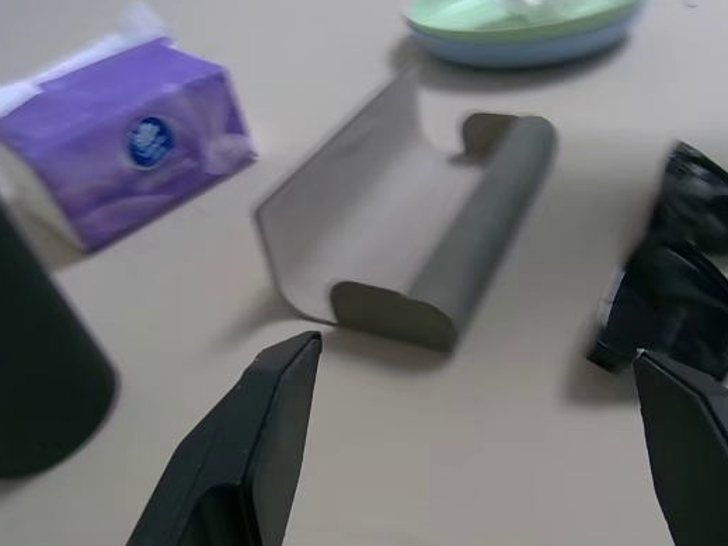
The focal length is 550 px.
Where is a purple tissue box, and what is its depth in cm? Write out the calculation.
Location: (138, 129)
Edges: (41, 183), (228, 77)
Apparent size = sqrt((228 - 41)^2 + (183 - 77)^2) = 215 px
Actual size: about 11.7 cm
Distance = focal length * actual size / apparent size = 550 * 11.7 / 215 = 29.9 cm
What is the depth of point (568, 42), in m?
0.386
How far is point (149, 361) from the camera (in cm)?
24.1
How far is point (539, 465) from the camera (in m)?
0.187
